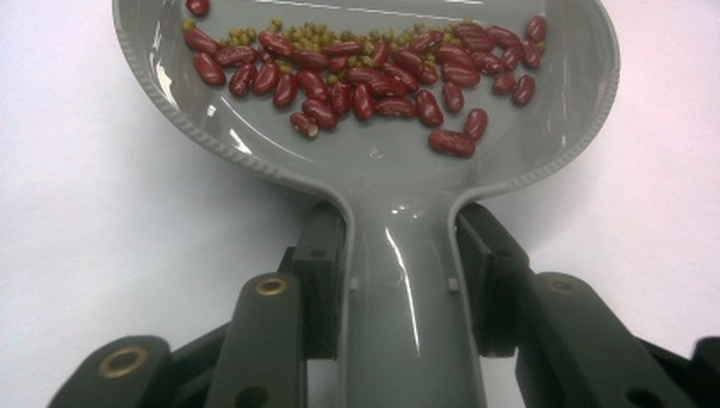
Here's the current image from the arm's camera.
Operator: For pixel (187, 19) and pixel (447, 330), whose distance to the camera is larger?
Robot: Pixel (187, 19) sits farther back.
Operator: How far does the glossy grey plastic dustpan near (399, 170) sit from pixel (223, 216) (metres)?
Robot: ~0.065 metres
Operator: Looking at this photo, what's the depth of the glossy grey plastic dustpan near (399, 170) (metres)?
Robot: Maybe 0.131 metres.
